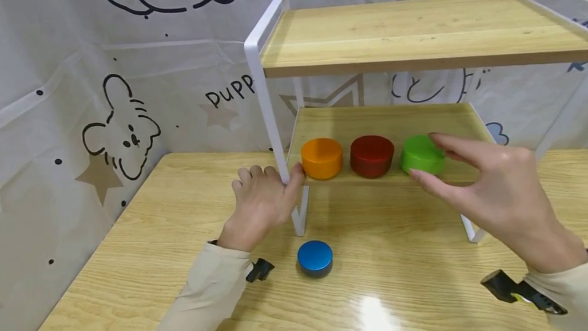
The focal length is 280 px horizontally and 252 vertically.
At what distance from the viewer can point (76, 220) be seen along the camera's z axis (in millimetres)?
490

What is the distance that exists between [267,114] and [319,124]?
192 mm

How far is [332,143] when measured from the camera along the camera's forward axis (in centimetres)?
37.6

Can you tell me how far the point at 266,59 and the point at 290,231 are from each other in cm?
33.7

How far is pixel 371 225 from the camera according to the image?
1.602 ft

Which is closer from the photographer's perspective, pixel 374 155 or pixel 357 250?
pixel 374 155

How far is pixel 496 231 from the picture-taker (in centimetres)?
23.4

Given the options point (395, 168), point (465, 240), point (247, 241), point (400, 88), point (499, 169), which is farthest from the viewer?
point (400, 88)

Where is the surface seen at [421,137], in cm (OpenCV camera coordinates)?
(15.4, -3.7, 33.9)

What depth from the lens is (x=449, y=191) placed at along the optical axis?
26.1 centimetres

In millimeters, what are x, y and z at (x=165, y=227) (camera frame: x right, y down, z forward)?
(-247, 133, 544)

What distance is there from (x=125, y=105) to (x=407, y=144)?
0.584 m

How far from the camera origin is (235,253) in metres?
0.314

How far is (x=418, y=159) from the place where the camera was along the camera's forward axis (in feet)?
1.120

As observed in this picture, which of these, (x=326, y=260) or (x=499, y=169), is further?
(x=326, y=260)

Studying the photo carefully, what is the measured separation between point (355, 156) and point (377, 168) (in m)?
0.031

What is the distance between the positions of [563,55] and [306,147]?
255mm

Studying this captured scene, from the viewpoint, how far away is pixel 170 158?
71.6 centimetres

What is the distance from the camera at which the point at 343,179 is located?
38.1 cm

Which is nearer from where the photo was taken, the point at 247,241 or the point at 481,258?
the point at 247,241

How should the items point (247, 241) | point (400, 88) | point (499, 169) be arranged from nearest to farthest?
point (499, 169)
point (247, 241)
point (400, 88)

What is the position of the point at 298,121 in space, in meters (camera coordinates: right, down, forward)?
(0.008, -0.084, 0.485)

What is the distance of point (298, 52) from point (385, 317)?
38.6 cm
